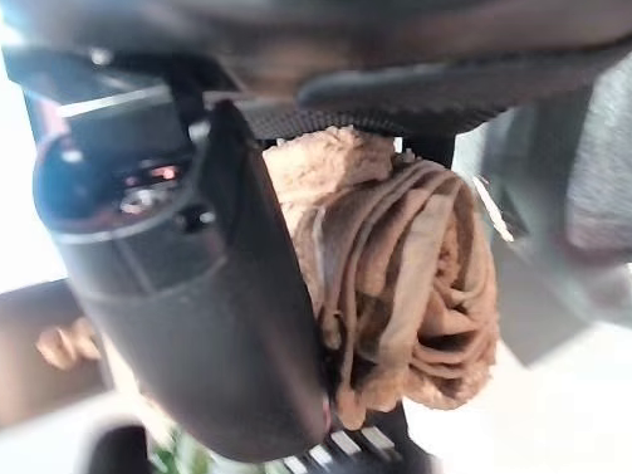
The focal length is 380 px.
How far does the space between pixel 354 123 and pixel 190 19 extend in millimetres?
46

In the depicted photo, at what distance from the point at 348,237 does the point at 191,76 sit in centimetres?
4.3

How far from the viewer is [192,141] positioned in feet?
0.186

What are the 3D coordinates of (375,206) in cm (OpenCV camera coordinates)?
(1.3, -0.7, 8.3)

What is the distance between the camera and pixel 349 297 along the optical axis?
8.3cm

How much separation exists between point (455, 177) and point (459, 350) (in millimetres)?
42

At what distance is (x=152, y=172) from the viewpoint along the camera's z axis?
0.058 metres

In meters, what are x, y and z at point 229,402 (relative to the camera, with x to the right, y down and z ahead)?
(-0.018, 0.035, 0.080)

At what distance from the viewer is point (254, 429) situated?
0.279 ft

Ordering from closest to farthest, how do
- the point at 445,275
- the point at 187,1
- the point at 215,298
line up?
the point at 187,1, the point at 215,298, the point at 445,275

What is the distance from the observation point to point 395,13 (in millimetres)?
45

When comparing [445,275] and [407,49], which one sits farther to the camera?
[445,275]

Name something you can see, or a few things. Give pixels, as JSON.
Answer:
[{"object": "bunched cloth", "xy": [402, 270]}]

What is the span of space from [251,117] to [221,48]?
0.036 meters

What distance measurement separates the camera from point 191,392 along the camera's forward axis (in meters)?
0.078

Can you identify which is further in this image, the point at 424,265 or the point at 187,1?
the point at 424,265

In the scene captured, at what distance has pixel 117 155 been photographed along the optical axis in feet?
0.188

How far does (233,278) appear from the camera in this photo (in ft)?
0.213
